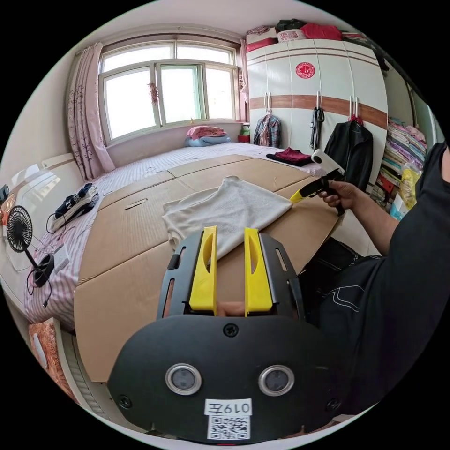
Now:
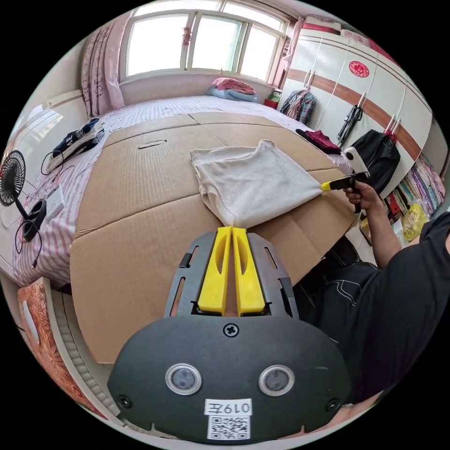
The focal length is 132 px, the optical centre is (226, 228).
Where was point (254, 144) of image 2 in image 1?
[222, 183]
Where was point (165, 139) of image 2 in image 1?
[146, 198]
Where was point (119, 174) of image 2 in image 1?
[110, 232]
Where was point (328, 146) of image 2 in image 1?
[299, 159]
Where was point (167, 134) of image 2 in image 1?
[148, 193]
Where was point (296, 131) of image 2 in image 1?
[267, 156]
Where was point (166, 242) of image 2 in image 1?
[142, 282]
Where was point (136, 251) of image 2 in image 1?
[121, 292]
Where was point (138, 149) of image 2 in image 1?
[125, 210]
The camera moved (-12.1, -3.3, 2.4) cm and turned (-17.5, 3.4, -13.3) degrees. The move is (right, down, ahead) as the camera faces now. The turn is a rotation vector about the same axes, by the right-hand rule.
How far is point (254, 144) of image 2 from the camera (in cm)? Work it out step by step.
Same point in image 1: (222, 183)
Lens distortion: too large to triangulate
Depth by eye ≈ 58.8 cm
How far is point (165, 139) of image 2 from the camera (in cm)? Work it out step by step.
Same point in image 1: (146, 198)
Lens distortion: too large to triangulate
Depth by eye ≈ 51.4 cm
